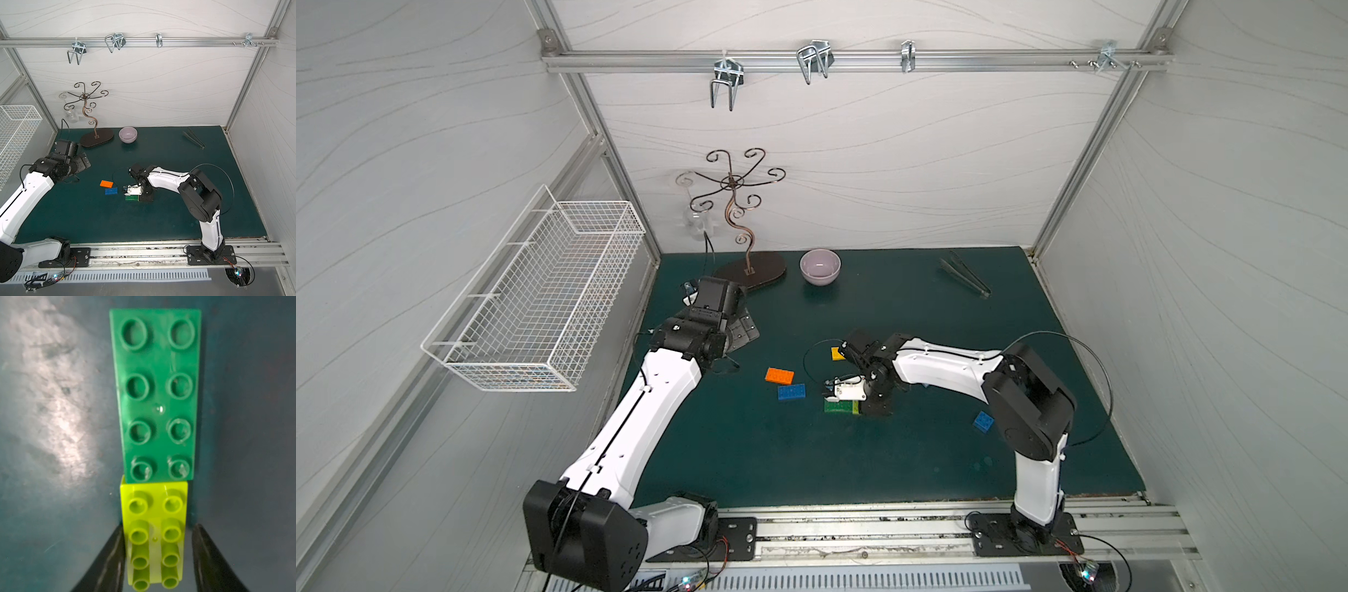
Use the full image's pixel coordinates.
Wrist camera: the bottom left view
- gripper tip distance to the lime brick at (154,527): 0.013 m.
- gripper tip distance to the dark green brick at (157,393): 0.075 m.
